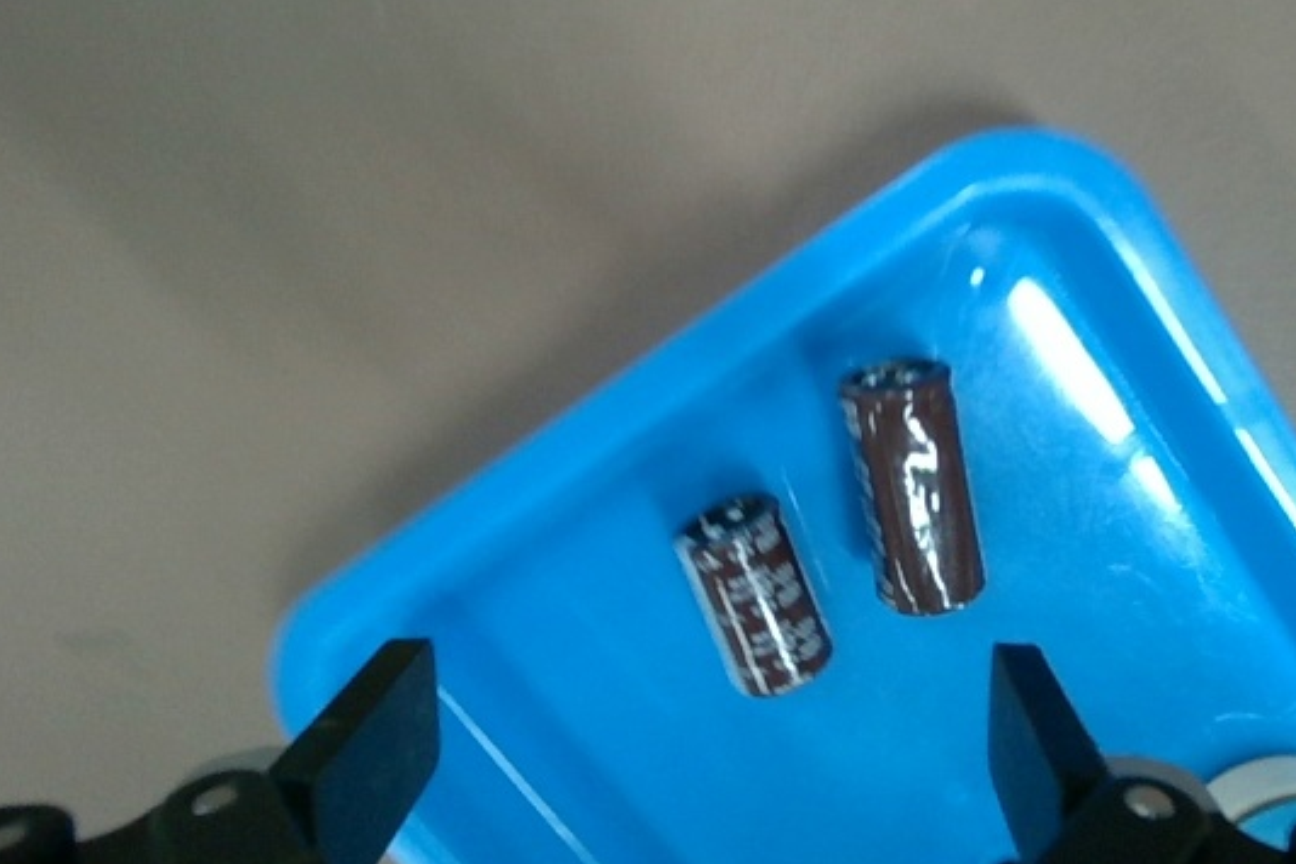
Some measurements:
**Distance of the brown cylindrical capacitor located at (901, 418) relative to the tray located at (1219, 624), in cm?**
Approximately 12.2 cm.

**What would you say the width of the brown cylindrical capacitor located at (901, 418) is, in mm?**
25 mm or so.

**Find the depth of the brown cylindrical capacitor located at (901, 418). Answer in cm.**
22.9 cm, roughly.

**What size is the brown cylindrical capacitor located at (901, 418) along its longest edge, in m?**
Best guess, 0.066 m.

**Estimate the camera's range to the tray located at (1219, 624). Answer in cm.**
It's about 26.9 cm away.

